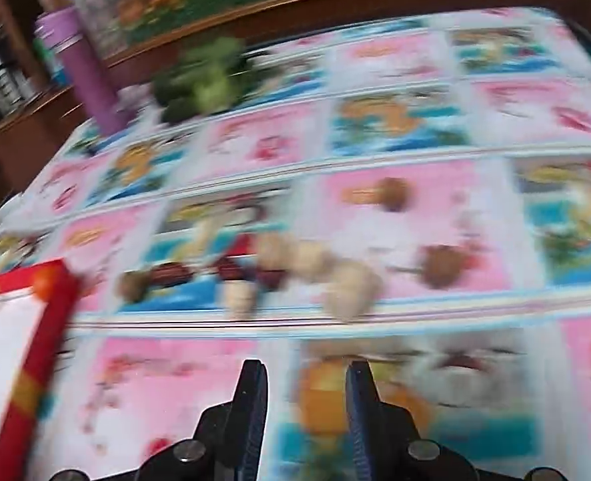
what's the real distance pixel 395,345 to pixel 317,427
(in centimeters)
Best guess: 5.9 centimeters.
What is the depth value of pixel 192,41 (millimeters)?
About 1253 millimeters.
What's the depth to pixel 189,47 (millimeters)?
Maybe 1267 millimeters.
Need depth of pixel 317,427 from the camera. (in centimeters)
Its depth is about 18.2 centimeters.
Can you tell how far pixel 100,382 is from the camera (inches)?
It's roughly 9.4 inches from the lens.
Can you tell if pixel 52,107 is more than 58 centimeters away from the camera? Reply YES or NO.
YES
